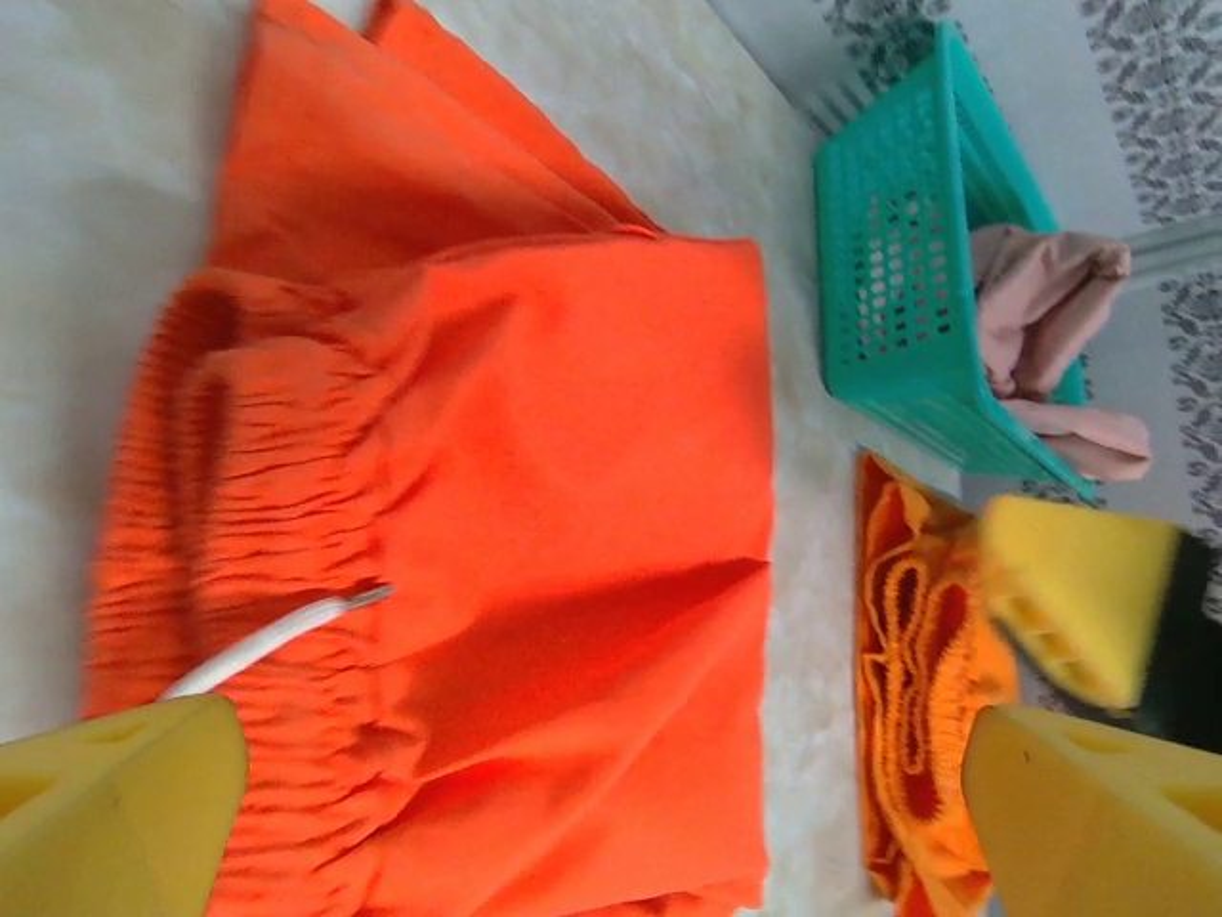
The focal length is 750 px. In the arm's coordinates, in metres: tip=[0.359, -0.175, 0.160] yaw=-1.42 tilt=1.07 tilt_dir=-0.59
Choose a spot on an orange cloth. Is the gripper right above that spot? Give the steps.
Orange cloth: at (443, 377)
Where the gripper would land: (145, 695)
Gap right in the image ≈ 0.040 m
Gap up in the image ≈ 0.080 m
Image right, in the arm's axes = (cos(yaw), sin(yaw)) = (cos(-1.42), sin(-1.42)) = (0.150, -0.989)
Image up, in the arm's axes = (-sin(yaw), cos(yaw)) = (0.989, 0.150)
Move = gap right * image right + gap up * image up = 0.040 * (0.150, -0.989) + 0.080 * (0.989, 0.150) = (0.085, -0.028) m
New position = tip + move = (0.359, -0.175) + (0.085, -0.028) = (0.444, -0.203) m
Distance to move = sqrt(0.085^2 + (-0.028)^2) = 0.089 m
Lined up (within 0.02 m)? 0.089 >= 0.02, so no
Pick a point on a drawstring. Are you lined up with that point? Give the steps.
Drawstring: at (308, 619)
Where the gripper would land: (145, 695)
Gap right in the image ≈ 0.016 m
Gap up in the image ≈ 0.018 m
Image right, in the arm's axes = (cos(yaw), sin(yaw)) = (cos(-1.42), sin(-1.42)) = (0.150, -0.989)
Image up, in the arm's axes = (-sin(yaw), cos(yaw)) = (0.989, 0.150)
Move = gap right * image right + gap up * image up = 0.016 * (0.150, -0.989) + 0.018 * (0.989, 0.150) = (0.020, -0.013) m
New position = tip + move = (0.359, -0.175) + (0.020, -0.013) = (0.379, -0.188) m
Distance to move = sqrt(0.020^2 + (-0.013)^2) = 0.024 m
Lined up (within 0.02 m)? 0.024 >= 0.02, so no
